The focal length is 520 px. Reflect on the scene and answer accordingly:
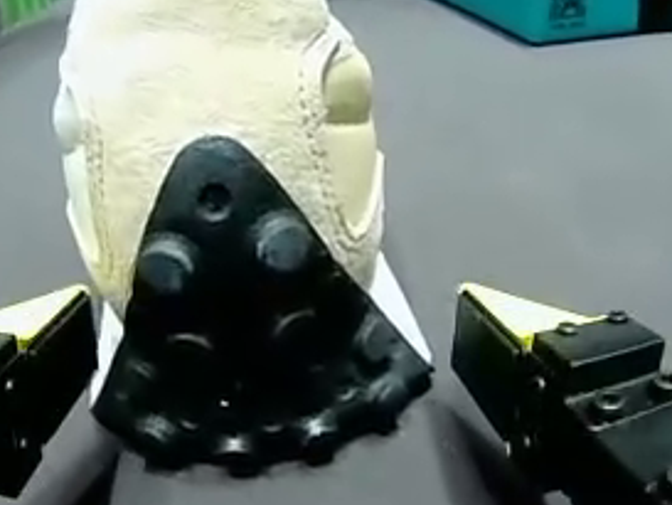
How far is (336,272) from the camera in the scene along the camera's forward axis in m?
0.102

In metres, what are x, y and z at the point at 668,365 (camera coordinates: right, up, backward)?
(0.101, -0.042, -0.135)

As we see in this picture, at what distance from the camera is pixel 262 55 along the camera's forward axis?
0.085 meters

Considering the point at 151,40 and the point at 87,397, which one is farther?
the point at 87,397

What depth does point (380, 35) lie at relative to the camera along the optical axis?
1.420ft

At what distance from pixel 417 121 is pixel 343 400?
20.0 centimetres

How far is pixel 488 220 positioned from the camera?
205 mm

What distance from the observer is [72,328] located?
108 millimetres

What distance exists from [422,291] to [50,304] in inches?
4.56

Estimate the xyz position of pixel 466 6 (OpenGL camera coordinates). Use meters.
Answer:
(0.140, 0.244, -0.481)

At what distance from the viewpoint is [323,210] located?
9.9cm

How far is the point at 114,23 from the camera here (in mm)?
81

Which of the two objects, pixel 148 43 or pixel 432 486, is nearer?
pixel 148 43

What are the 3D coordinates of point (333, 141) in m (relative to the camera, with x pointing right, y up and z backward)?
(0.000, 0.022, -0.100)

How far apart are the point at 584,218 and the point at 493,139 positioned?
8.0 centimetres

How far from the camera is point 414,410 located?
13.8 centimetres

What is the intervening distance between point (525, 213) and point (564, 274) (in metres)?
0.041

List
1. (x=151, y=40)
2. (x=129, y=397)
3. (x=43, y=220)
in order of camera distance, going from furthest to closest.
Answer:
(x=43, y=220), (x=129, y=397), (x=151, y=40)

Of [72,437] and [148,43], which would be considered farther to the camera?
[72,437]

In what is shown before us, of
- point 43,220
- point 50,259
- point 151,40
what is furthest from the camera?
point 43,220

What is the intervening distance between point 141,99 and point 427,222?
5.64 inches

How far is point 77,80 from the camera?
0.087 meters

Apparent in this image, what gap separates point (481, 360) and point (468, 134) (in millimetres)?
192
